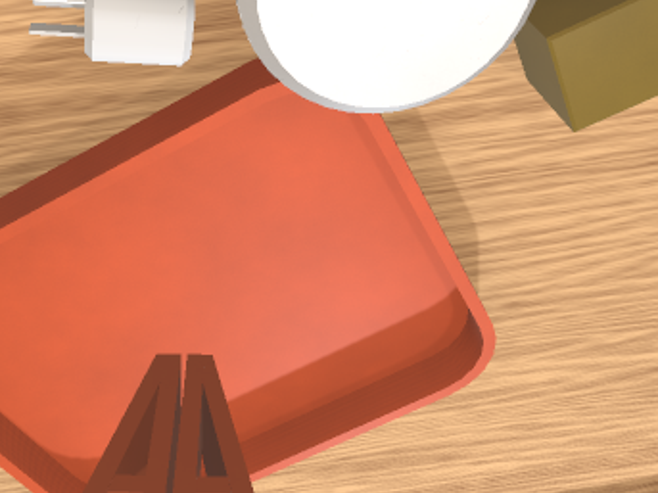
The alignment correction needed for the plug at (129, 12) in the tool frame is 26 millimeters to the left and 33 millimeters up.
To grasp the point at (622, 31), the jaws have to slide right.
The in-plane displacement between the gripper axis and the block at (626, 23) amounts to 140 millimeters to the right and 27 millimeters up.
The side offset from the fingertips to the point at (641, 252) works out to 206 millimeters to the right.
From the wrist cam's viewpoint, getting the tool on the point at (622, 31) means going up.
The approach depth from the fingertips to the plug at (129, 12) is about 149 millimeters.
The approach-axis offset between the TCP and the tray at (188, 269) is 216 millimeters.
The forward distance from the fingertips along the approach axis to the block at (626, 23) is 162 millimeters.
